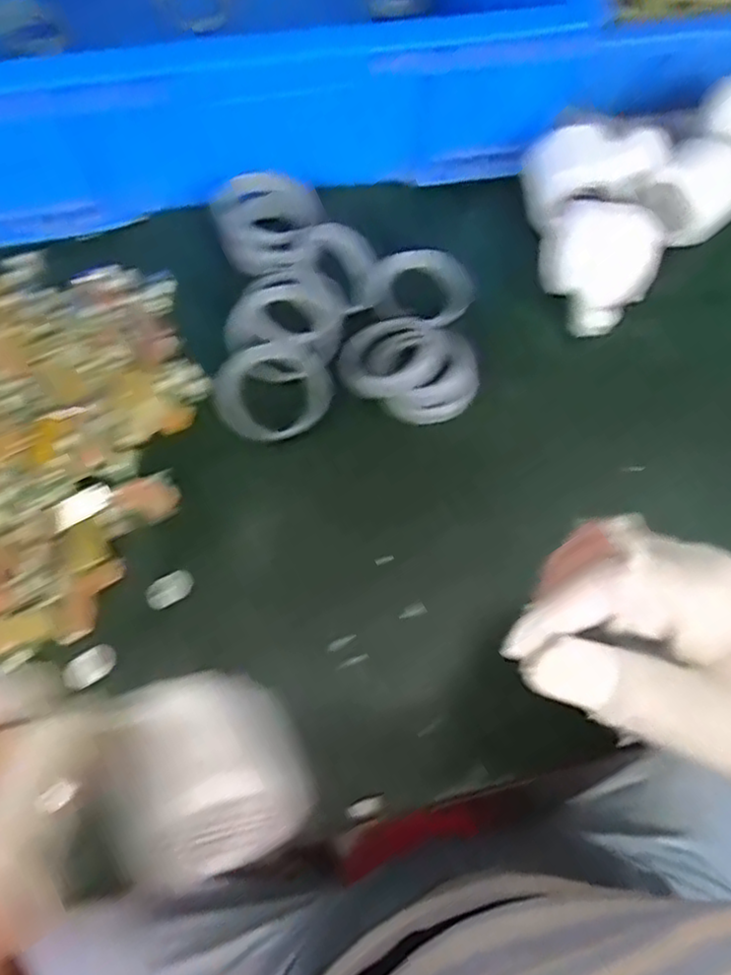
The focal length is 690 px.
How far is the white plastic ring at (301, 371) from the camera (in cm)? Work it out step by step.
Endpoints: (212, 392), (334, 392)
True size: about 7.4 cm
Size in the image = 334 - 212 = 122 px
Distance = focal length * true size / size in the image = 690 * 7.4 / 122 = 41.9 cm
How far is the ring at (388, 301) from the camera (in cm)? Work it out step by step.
Endpoints: (365, 288), (474, 288)
True size: about 7.2 cm
Size in the image = 474 - 365 = 109 px
Distance = focal length * true size / size in the image = 690 * 7.2 / 109 = 45.6 cm
